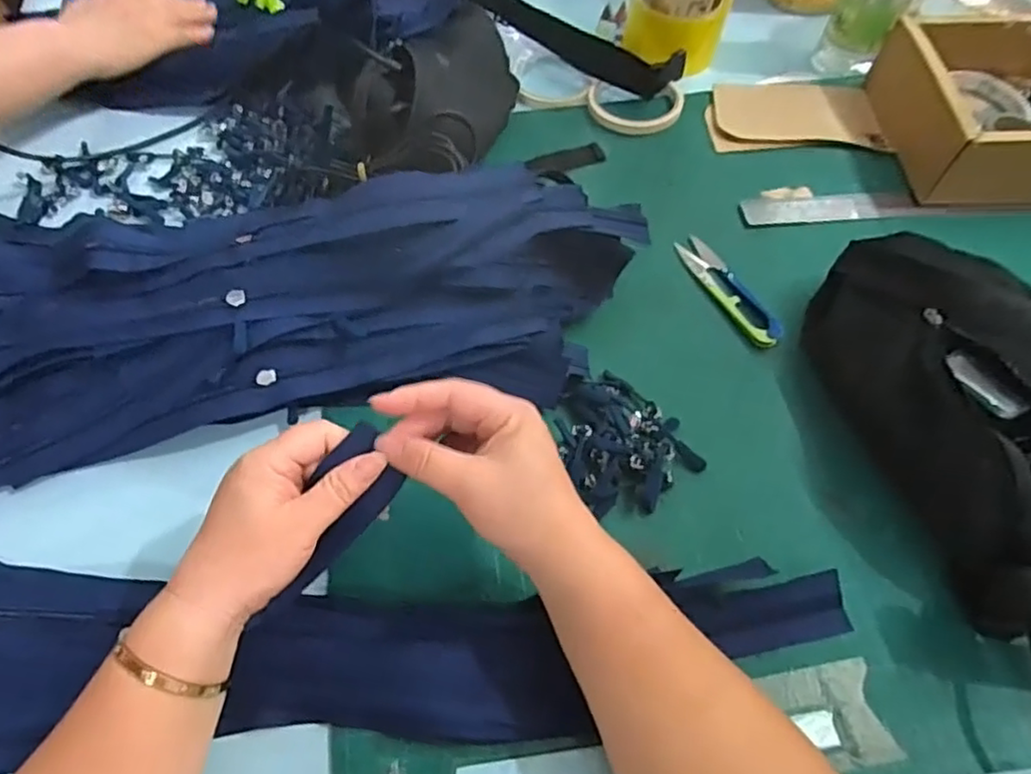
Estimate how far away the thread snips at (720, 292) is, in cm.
51.7
